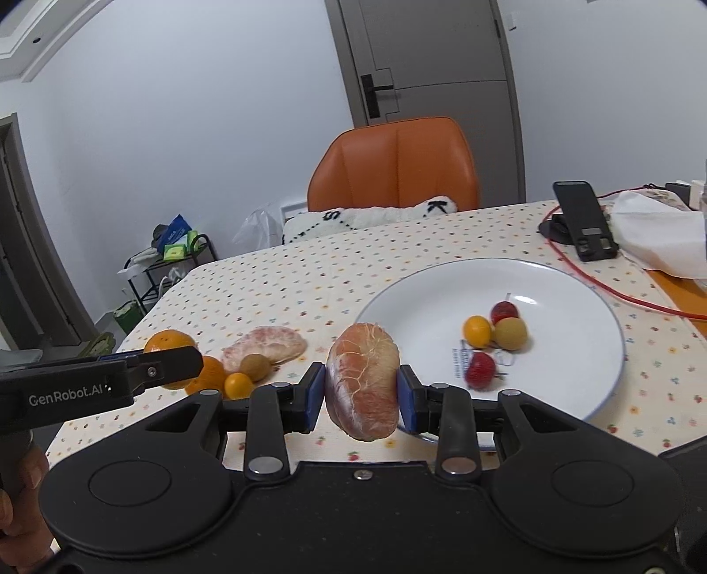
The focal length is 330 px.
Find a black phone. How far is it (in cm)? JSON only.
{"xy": [583, 220], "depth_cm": 34.1}
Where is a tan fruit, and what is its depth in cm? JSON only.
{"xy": [511, 334], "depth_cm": 23.1}
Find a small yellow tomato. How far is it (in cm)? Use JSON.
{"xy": [237, 385], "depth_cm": 25.2}
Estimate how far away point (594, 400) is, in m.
0.15
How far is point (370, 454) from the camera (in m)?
0.20
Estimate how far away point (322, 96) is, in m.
1.46
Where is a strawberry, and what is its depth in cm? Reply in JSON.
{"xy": [480, 369], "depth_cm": 20.8}
